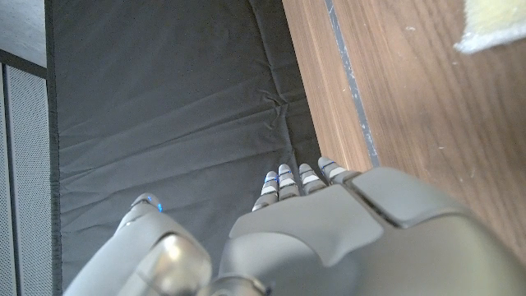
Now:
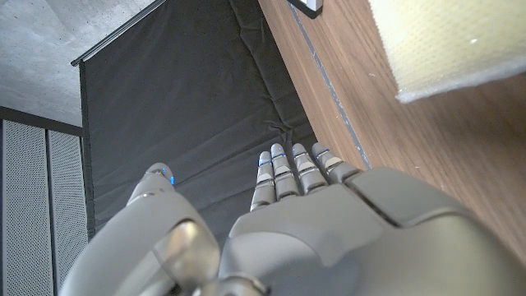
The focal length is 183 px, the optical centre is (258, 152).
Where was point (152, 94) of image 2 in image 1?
[134, 39]
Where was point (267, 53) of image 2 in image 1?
[271, 13]
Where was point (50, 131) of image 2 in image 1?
[8, 66]
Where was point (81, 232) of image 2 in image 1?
[47, 185]
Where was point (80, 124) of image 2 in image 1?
[45, 64]
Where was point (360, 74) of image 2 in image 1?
[392, 29]
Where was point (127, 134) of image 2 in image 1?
[102, 82]
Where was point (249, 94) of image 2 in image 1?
[246, 57]
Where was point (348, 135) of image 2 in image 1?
[354, 111]
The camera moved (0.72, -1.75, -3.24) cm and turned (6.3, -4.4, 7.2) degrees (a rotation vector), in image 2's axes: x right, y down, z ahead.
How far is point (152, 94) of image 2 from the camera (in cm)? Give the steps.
In image 1: (134, 39)
Lens distortion: small, but non-square pixels can throw off triangulation
Depth: about 72.2 cm
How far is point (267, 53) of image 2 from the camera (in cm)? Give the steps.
In image 1: (271, 13)
Lens distortion: small, but non-square pixels can throw off triangulation
Depth: about 61.9 cm
